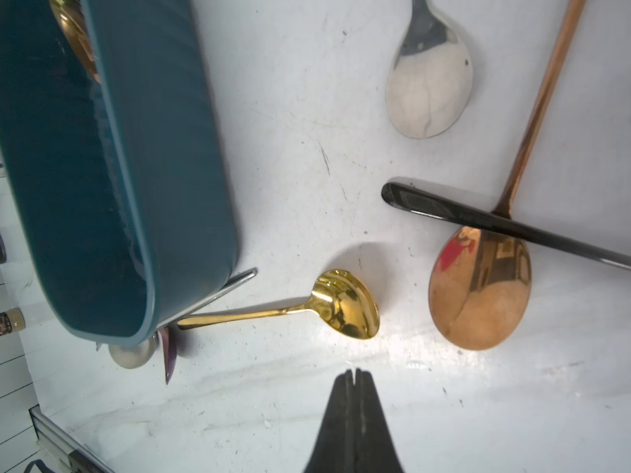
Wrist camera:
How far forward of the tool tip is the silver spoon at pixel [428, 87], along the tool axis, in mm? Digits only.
59
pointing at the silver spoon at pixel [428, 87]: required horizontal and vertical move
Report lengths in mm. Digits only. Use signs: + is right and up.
29, 90
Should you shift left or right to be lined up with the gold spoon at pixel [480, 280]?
right
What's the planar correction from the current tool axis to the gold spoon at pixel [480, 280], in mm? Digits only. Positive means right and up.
51, 25
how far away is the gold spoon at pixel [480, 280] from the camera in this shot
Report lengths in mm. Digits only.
108
